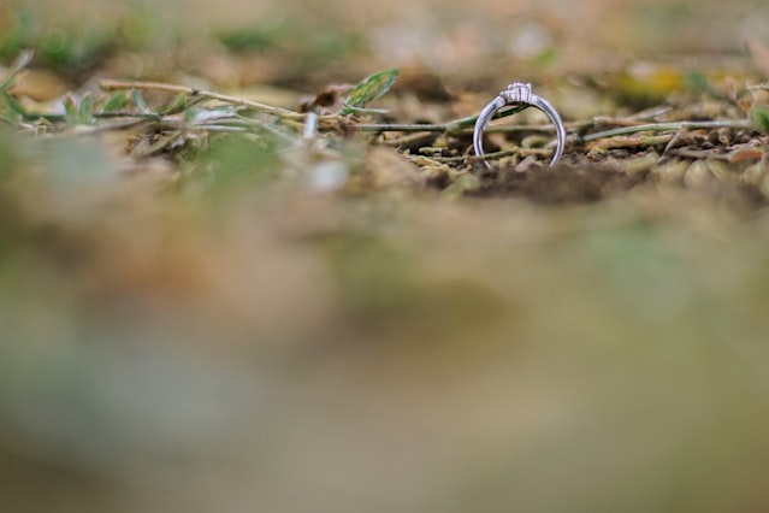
the thin stem at pixel (205, 94) how wide
=> ~0.2 cm
How wide do my fingers need to spread to hold the silver ring at pixel (518, 100)?
=> ~1.9 cm
What is the length of the thin stem at pixel (205, 94) at its widest or tallest, whichever is longer?
=> ~4.7 cm
So how far away from us is the thin stem at pixel (205, 94) in this picture?
=> ~32.0 cm
